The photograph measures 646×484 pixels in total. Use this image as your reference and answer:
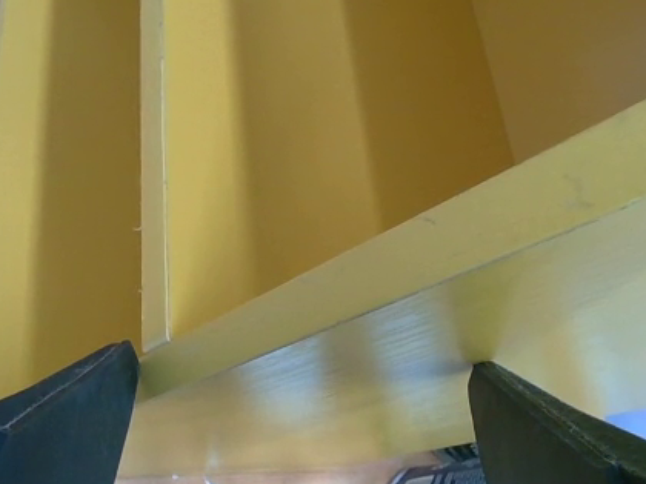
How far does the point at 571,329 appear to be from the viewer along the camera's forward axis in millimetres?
134

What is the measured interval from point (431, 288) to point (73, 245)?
27.7 cm

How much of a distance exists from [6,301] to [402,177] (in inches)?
7.97

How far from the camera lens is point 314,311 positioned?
11.8cm

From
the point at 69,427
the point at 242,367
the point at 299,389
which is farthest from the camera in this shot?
the point at 299,389

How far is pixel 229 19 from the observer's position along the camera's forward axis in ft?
0.722

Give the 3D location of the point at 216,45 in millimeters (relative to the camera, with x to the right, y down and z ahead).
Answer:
(-37, -67, 210)

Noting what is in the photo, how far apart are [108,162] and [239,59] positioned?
0.186 m

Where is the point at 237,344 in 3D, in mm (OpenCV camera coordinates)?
(-19, 23, 132)

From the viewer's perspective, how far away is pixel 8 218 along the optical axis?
311 mm

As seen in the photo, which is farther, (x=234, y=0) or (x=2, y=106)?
(x=2, y=106)

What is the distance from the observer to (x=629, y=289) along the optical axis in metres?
0.115

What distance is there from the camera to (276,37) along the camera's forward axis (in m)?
0.236

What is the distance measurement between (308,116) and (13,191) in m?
0.183

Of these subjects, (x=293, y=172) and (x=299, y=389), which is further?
(x=293, y=172)

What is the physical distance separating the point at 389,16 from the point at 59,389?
258 millimetres

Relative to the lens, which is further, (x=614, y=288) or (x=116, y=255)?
(x=116, y=255)

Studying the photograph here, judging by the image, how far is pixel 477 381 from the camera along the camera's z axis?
0.459 feet

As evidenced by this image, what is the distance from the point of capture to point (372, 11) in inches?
11.68

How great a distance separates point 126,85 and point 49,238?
13.3cm

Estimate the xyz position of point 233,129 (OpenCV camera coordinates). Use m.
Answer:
(-0.030, -0.037, 0.203)

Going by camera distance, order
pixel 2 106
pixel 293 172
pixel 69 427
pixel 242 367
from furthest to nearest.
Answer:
pixel 2 106 → pixel 293 172 → pixel 242 367 → pixel 69 427

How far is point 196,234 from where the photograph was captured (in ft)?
0.575
